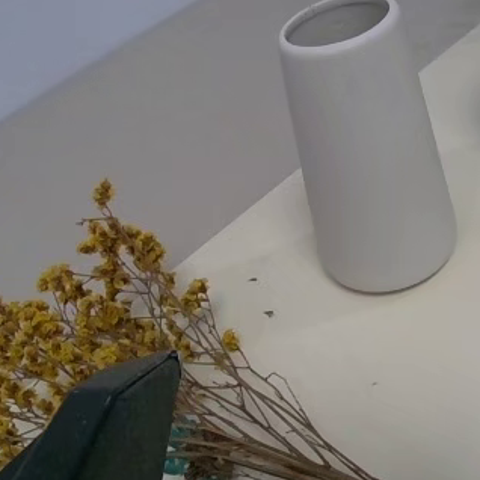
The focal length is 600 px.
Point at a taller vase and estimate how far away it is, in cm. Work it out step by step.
Location: (382, 213)
Opposite edges: (328, 0), (399, 287)
Apparent size = √((399 - 328)² + (287 - 0)²) = 296 px
Physical size ≈ 14.8 cm
Depth = focal length · physical size / apparent size = 600 · 14.8 / 296 = 30.0 cm
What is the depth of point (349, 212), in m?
0.301
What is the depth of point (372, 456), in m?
0.277
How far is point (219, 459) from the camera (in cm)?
28.1
